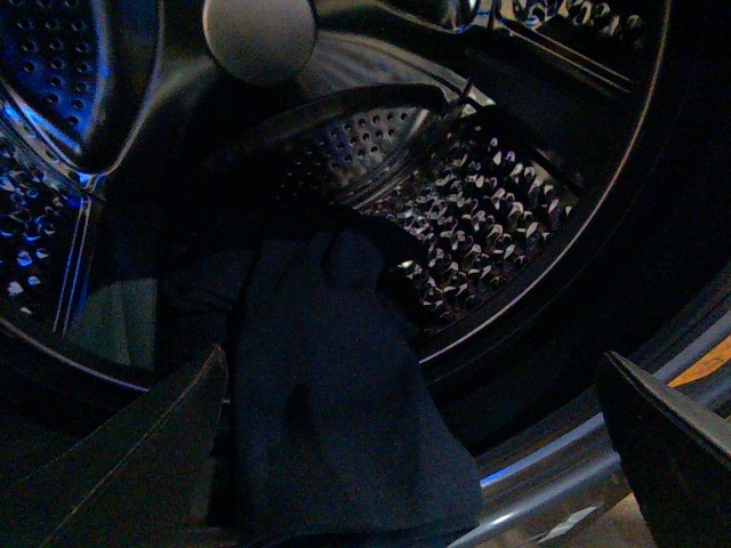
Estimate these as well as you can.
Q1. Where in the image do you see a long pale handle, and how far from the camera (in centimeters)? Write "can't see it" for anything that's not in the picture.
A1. can't see it

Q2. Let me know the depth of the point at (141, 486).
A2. 7.1 centimeters

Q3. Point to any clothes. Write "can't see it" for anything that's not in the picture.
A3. (331, 422)

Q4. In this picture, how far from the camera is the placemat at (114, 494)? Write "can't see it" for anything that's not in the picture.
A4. can't see it

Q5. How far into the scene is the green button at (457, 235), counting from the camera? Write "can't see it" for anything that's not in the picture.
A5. can't see it

